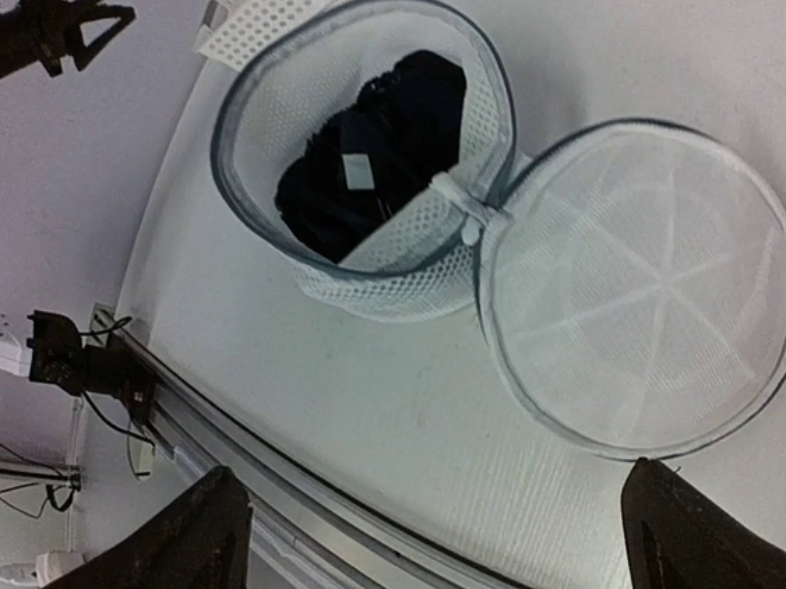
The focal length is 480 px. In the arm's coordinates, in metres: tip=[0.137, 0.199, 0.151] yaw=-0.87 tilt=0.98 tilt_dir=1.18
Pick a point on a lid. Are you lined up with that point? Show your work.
Lid: at (642, 274)
Where the gripper would land if it went straight down: (602, 456)
Error right in the picture ≈ 0.030 m
Error up in the picture ≈ 0.074 m
Picture right, in the arm's axes = (cos(yaw), sin(yaw)) = (cos(-0.87), sin(-0.87)) = (0.645, -0.764)
Picture up, in the arm's axes = (-sin(yaw), cos(yaw)) = (0.764, 0.645)
Move = error right * picture right + error up * picture up = 0.030 * (0.645, -0.764) + 0.074 * (0.764, 0.645) = (0.076, 0.025) m
Goal = tip + move = (0.137, 0.199) + (0.076, 0.025) = (0.213, 0.224) m
Length of the move = sqrt(0.076^2 + 0.025^2) = 0.080 m
Lined up (within 0.02 m)? 0.080 >= 0.02, so no
